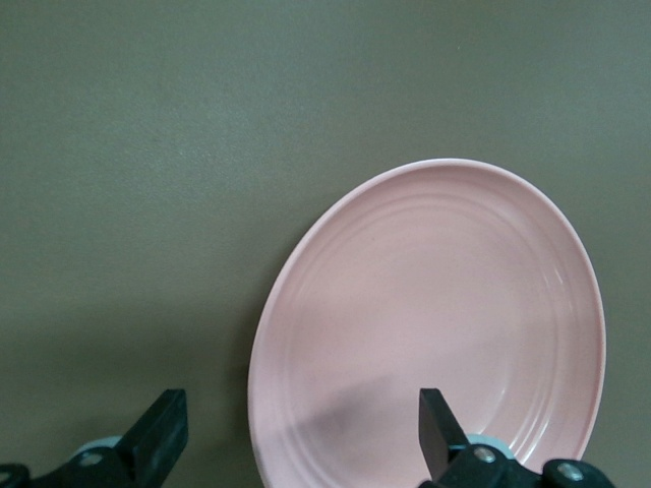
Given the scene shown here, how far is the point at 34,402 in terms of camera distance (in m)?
0.148

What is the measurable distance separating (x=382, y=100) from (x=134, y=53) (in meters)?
0.114

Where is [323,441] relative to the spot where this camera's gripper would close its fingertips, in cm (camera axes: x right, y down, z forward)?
(0.8, 3.0, 2.2)

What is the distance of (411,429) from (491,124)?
0.173 m

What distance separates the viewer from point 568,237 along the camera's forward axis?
0.212 metres

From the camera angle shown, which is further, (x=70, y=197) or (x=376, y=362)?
(x=376, y=362)

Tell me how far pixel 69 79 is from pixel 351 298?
14.9 centimetres

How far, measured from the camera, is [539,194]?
20.3cm

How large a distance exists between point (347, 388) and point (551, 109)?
0.671ft

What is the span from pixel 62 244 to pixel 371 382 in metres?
0.149

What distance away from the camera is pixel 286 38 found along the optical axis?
181 millimetres

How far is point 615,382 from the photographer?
0.260 metres

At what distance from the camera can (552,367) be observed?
22.8 centimetres

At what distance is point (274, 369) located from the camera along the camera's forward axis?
16.9 cm

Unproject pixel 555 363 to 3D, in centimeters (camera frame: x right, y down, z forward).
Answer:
(13.2, 6.7, 22.8)

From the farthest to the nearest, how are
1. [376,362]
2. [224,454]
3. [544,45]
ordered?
[544,45] > [376,362] > [224,454]

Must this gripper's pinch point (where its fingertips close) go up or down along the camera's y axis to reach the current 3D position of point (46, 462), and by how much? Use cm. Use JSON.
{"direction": "down", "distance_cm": 2.0}

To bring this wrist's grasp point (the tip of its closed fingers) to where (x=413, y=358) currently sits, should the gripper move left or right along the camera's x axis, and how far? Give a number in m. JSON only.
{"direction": "right", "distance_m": 0.054}

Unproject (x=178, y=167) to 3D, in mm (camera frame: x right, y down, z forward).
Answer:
(-63, -34, 166)

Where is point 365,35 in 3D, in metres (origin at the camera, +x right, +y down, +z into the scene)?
(0.018, -0.106, 0.195)

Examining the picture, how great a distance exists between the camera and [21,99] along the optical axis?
0.147 meters

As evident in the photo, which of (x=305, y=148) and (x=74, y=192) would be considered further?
(x=305, y=148)

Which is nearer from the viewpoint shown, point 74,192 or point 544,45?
point 74,192

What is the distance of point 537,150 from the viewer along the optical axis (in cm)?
23.5

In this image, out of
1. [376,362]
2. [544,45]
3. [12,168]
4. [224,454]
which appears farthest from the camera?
[544,45]

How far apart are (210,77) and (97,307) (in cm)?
10.7

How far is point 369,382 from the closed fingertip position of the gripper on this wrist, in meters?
0.044
